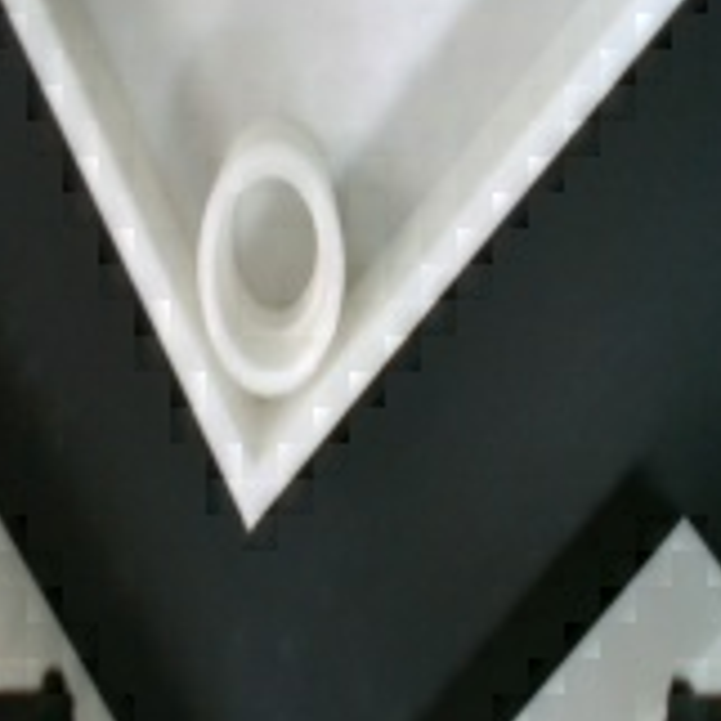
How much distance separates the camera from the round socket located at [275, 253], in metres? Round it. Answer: 0.17 metres
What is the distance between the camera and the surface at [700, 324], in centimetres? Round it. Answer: 19 centimetres
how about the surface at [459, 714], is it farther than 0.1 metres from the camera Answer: Yes
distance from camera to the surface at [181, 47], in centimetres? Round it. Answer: 16 centimetres
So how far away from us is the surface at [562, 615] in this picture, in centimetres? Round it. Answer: 21 centimetres
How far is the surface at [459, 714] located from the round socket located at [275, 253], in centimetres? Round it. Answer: 10 centimetres
